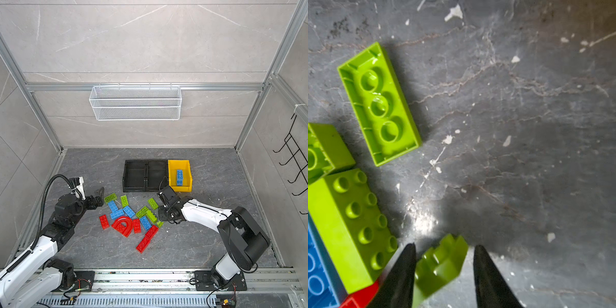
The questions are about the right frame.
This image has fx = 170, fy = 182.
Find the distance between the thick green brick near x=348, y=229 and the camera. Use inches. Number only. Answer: 3.9
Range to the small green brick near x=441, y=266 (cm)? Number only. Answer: 9.4
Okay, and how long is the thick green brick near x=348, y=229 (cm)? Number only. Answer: 6.2
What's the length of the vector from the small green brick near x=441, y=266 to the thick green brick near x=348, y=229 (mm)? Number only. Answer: 56
